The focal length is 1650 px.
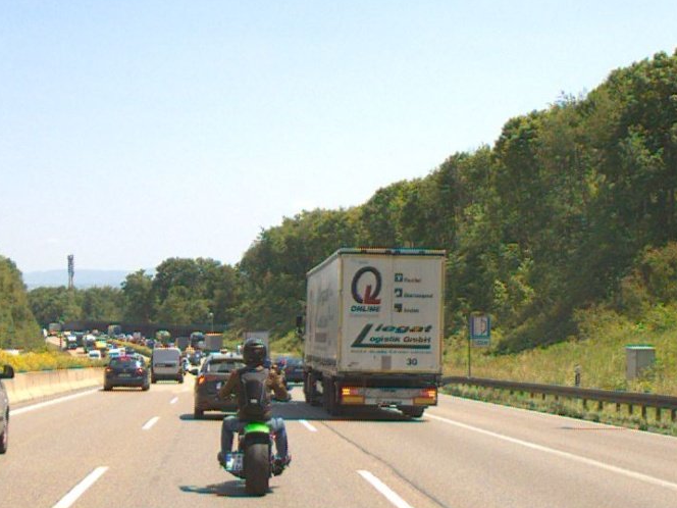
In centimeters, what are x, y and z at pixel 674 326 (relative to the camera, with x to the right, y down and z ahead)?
(1126, 236, 5593)

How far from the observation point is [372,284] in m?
39.5

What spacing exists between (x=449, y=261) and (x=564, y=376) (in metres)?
19.1

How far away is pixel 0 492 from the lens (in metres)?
17.7

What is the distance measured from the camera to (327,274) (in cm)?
4521

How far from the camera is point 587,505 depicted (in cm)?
1730

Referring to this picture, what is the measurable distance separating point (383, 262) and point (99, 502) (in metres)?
23.4

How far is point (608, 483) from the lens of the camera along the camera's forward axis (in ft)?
66.9

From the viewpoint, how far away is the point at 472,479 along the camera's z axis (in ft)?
67.1

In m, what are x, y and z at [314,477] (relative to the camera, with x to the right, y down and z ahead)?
(-0.29, 2.60, 19.97)

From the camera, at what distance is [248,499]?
17.1m

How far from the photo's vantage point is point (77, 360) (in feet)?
251

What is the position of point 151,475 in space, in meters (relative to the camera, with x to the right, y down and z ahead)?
(-2.33, 2.63, 20.29)

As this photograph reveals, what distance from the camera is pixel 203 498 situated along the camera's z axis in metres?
17.1
